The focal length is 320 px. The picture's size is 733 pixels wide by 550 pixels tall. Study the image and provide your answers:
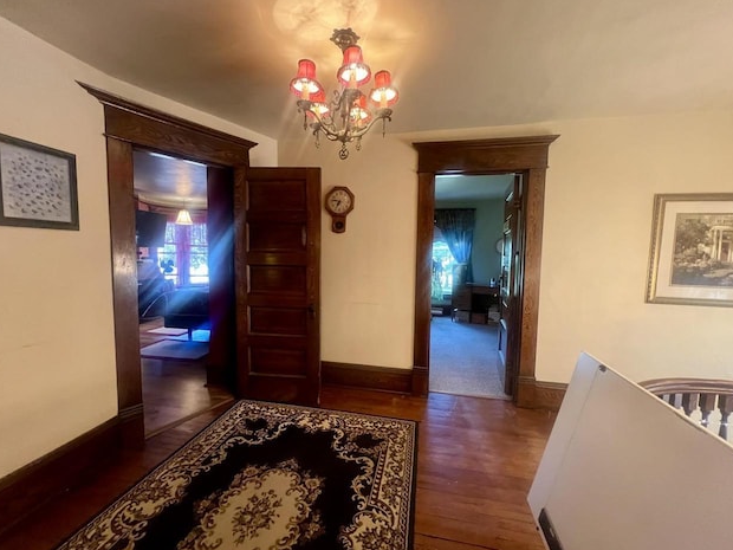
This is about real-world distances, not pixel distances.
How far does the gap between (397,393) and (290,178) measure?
2222mm

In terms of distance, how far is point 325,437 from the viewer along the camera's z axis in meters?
2.32

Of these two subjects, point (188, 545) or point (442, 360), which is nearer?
point (188, 545)

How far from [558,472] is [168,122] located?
2.86 meters

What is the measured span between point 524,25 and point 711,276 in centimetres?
244

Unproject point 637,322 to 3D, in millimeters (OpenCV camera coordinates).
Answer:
(2227, 389, 2673)

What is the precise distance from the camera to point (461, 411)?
279 centimetres

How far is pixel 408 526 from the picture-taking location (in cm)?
159

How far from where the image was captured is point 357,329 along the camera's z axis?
325 cm

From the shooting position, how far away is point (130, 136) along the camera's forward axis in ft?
6.80

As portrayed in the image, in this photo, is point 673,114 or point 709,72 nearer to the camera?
point 709,72

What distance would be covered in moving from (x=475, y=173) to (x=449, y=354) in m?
2.43

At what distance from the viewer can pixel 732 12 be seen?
1.46 metres

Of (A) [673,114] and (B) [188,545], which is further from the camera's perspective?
(A) [673,114]

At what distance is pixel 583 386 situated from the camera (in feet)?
3.42

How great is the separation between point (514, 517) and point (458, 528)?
12.6 inches

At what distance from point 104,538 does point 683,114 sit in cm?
452

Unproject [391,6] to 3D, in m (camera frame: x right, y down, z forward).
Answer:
(0.11, -1.17, 1.42)

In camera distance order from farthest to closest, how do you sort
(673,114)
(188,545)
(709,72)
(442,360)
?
1. (442,360)
2. (673,114)
3. (709,72)
4. (188,545)

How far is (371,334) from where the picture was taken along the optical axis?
3220 mm

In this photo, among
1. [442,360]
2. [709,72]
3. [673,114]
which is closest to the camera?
[709,72]

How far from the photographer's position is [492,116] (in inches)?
103

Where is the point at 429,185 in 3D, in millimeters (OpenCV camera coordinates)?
(580, -824, 2976)
